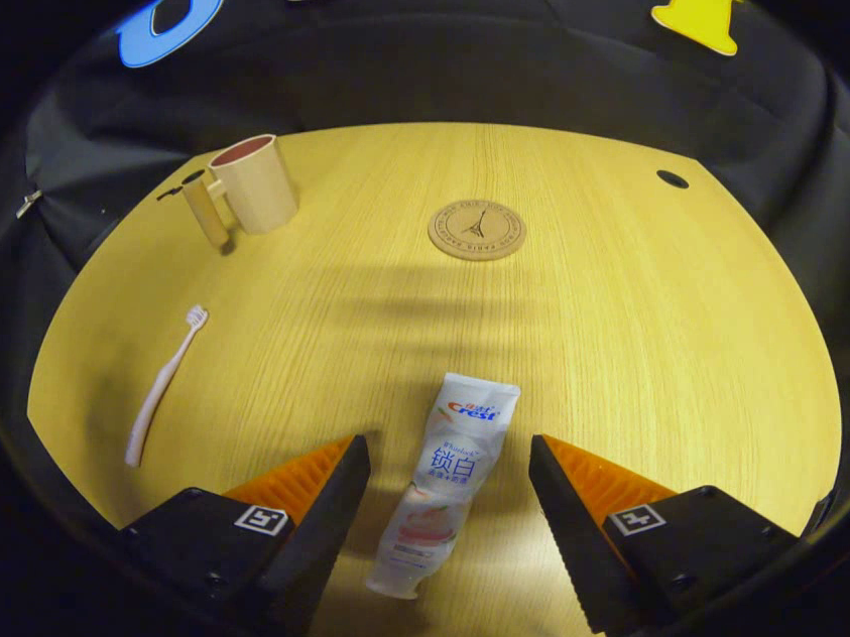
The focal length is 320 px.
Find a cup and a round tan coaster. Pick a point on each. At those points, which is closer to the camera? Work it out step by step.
Cup: pixel (247, 166), depth ≈ 24.4 cm
Round tan coaster: pixel (475, 227), depth ≈ 31.2 cm
Depths: 24.4 < 31.2
Closer: cup
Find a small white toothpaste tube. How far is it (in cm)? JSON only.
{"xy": [435, 517], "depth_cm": 13.3}
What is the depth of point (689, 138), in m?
0.406
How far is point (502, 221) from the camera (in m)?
0.317
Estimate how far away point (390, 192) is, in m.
0.363
